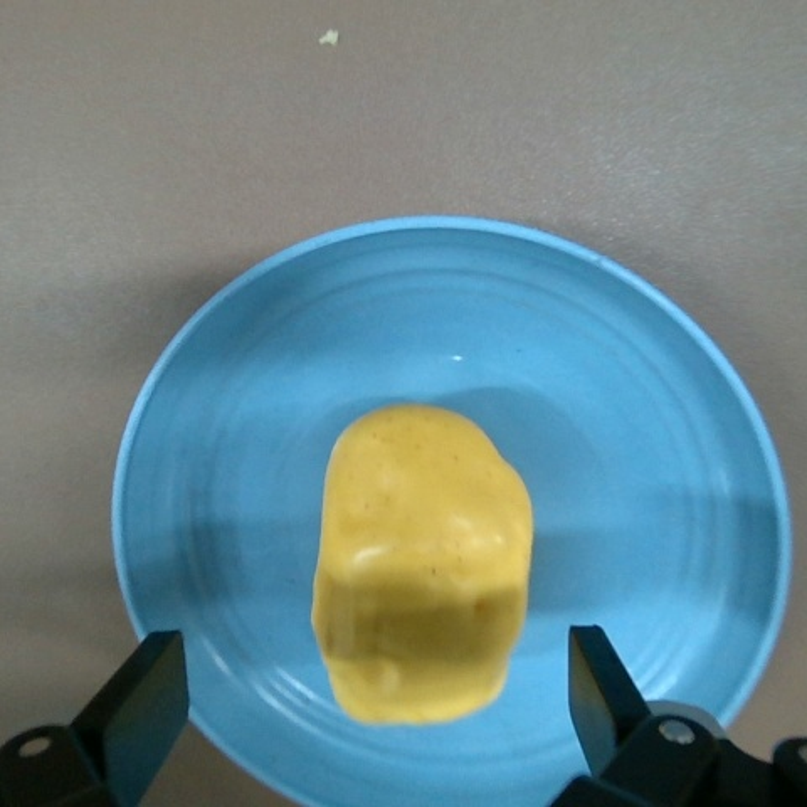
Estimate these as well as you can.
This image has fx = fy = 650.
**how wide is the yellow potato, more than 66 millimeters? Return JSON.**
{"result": false}

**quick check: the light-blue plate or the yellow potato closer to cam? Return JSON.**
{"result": "yellow potato"}

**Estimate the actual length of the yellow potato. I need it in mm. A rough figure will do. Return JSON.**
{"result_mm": 83}

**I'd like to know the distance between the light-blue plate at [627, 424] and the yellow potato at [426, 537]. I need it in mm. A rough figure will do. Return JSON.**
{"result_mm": 69}

